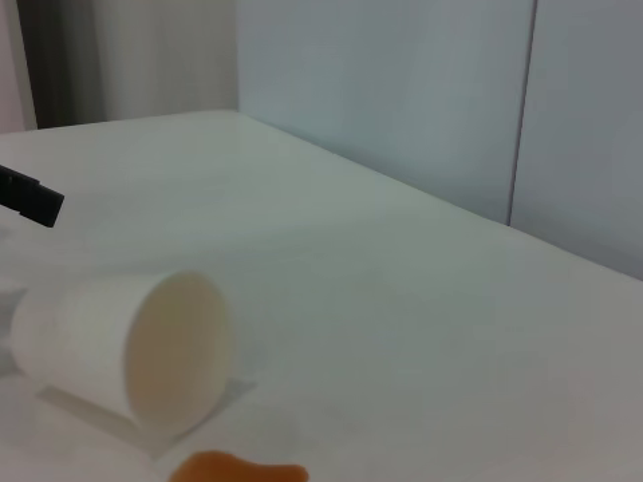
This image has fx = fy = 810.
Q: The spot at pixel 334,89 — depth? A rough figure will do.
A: I'd say 0.80 m.
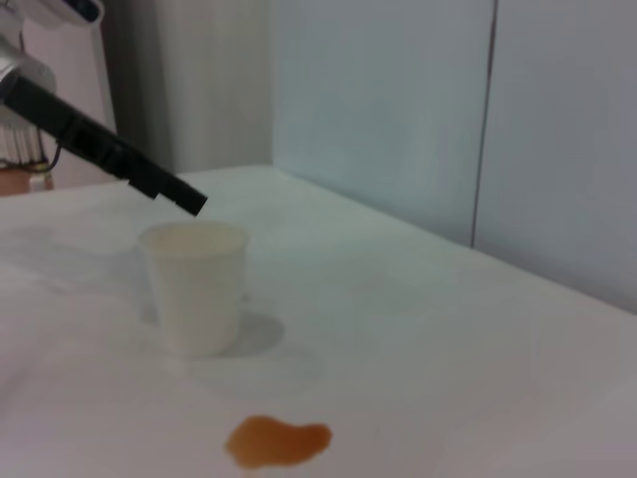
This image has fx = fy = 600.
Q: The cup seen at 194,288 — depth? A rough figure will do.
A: I'd say 0.40 m.
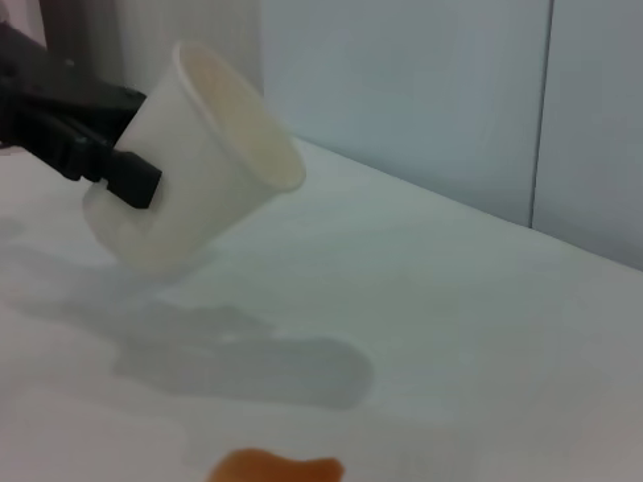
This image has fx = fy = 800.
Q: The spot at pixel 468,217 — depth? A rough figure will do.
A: I'd say 0.66 m.
